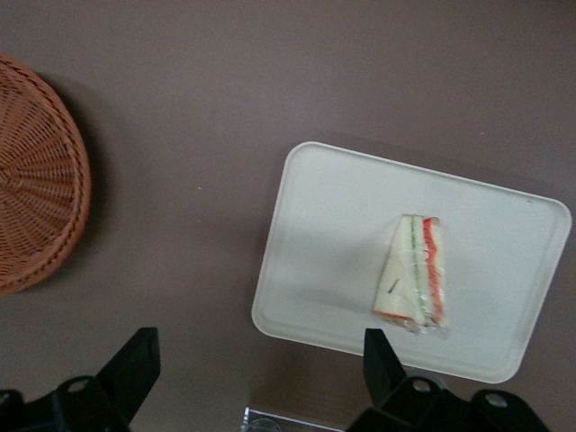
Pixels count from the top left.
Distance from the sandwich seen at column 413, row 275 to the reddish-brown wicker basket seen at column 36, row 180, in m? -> 0.501 m
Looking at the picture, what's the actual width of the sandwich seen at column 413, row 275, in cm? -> 7.8 cm
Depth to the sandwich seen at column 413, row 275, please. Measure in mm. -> 456 mm
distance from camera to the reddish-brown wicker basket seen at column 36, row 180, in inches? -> 17.4 in
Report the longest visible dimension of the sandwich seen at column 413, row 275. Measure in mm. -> 152 mm
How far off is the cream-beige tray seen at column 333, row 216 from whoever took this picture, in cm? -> 46.0 cm
